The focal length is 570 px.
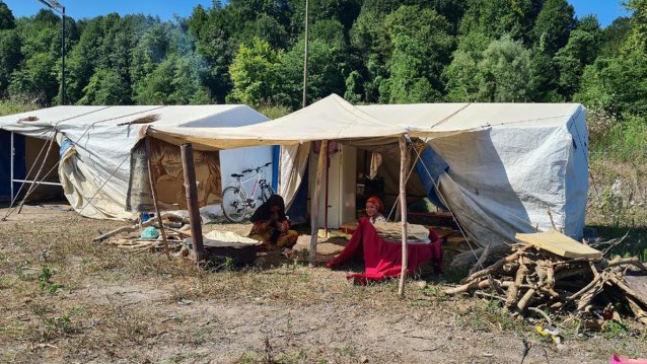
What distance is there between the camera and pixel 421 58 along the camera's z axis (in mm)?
40309

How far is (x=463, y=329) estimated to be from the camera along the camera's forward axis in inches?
187

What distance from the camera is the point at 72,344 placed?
4.30m

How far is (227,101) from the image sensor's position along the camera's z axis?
1778 inches

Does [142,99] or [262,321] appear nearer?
[262,321]

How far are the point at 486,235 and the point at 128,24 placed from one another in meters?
58.9

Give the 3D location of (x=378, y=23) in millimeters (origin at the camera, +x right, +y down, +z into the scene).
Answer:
(4975, -14215, 50768)

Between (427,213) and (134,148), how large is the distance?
5.59 metres

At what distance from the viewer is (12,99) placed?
94.9ft

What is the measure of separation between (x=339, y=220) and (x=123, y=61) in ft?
166

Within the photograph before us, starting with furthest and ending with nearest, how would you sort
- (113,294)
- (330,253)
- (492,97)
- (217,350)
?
(492,97)
(330,253)
(113,294)
(217,350)

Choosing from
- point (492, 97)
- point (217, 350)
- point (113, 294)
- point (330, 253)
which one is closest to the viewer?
point (217, 350)

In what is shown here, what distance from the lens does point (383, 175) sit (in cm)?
1169

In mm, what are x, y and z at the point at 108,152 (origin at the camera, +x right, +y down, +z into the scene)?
(-4271, -583, 11318)

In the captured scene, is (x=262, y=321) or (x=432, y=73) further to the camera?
(x=432, y=73)

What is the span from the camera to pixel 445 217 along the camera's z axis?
1026 centimetres

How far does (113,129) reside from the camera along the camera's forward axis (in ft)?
37.0

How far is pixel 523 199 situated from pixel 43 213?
9.50 metres

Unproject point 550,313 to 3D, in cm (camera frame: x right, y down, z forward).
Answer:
(203, 118, 500)

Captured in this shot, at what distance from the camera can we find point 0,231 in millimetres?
9222

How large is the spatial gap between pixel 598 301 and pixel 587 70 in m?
32.2

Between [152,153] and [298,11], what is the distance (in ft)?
176

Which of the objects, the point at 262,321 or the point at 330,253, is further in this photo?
the point at 330,253
